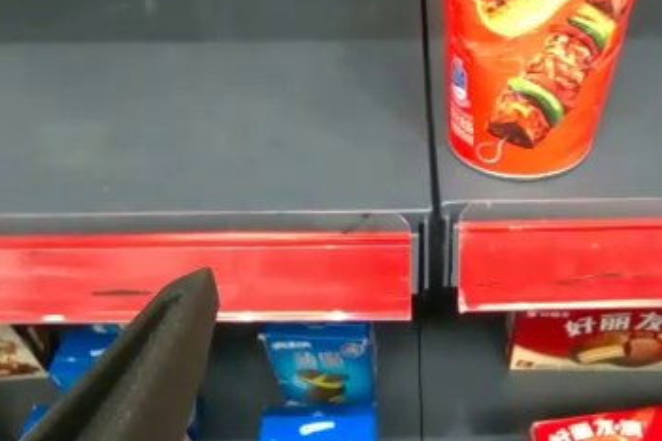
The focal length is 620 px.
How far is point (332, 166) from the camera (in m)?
0.281
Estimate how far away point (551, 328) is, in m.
0.653
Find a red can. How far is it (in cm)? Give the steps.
Pixel: (540, 66)
Edges: (447, 75), (613, 75)
Size in the image = 613 − 447 = 166 px
True size ≈ 6.7 cm
Depth = focal length × true size ÷ size in the image = 620 × 6.7 ÷ 166 = 25.0 cm
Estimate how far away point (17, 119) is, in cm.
30.6
